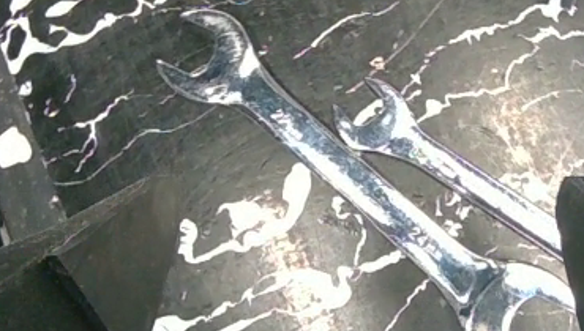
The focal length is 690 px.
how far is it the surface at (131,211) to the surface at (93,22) Roughly 0.239m.
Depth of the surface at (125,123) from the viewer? Roughly 0.334m.
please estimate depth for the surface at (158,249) Roughly 0.142m.
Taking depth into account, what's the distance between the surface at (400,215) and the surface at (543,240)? Roughly 0.062m.
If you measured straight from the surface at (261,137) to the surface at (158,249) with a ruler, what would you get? Roughly 0.177m.
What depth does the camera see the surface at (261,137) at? Roughly 0.316m.
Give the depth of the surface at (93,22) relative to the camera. Roughly 0.343m.
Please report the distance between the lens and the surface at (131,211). Roughly 0.128m.
